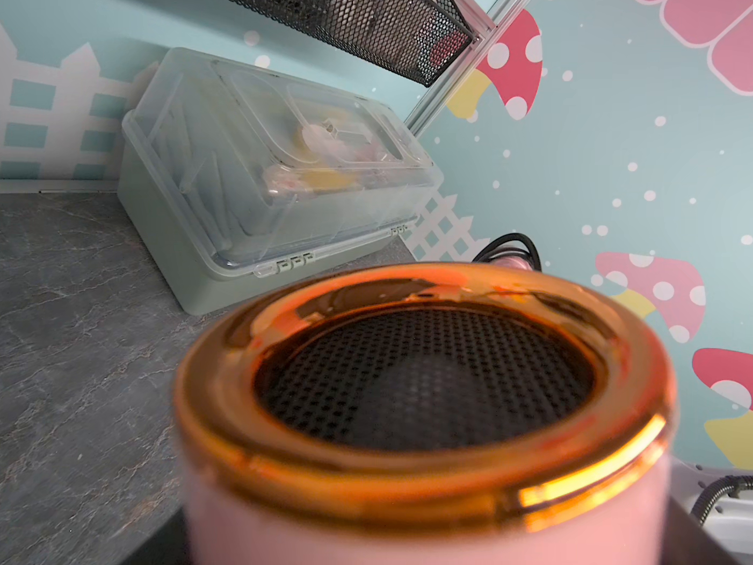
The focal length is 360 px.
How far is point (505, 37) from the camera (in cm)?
74.4
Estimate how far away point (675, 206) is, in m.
0.625
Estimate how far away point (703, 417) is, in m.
0.633
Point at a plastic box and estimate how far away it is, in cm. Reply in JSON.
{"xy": [278, 173], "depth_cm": 35.0}
